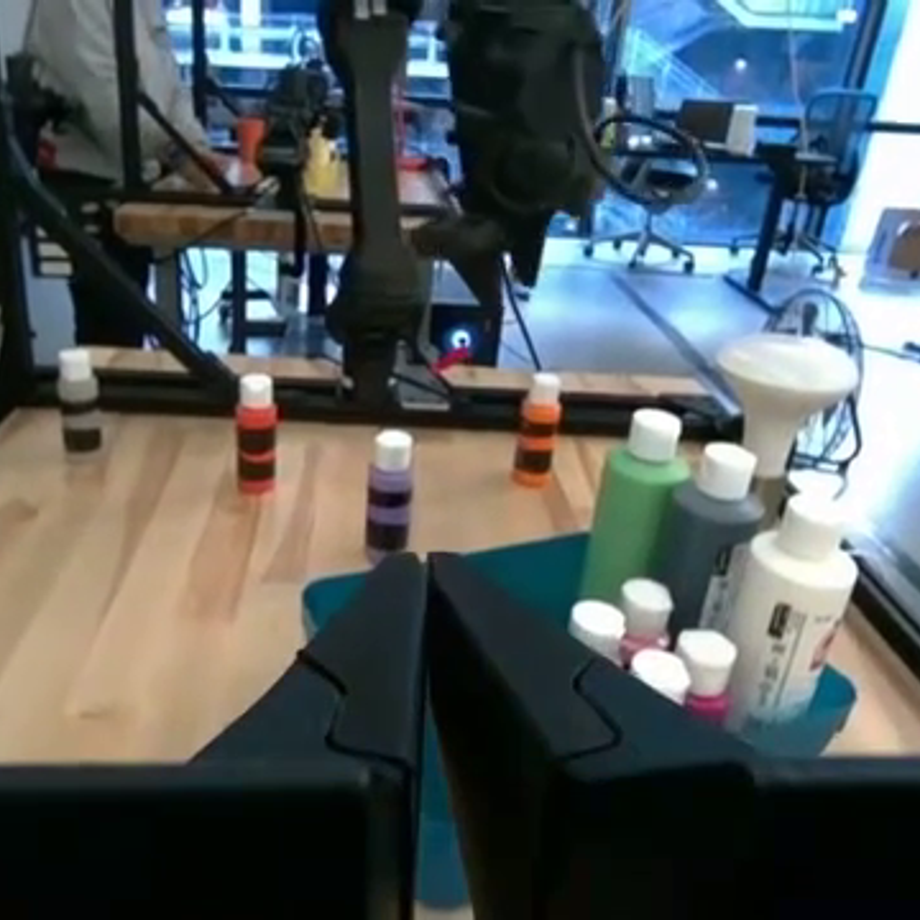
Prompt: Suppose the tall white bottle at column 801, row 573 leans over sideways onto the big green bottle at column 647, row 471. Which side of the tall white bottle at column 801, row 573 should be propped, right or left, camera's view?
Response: Left

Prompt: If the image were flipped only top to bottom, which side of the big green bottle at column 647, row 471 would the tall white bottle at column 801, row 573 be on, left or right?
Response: Right

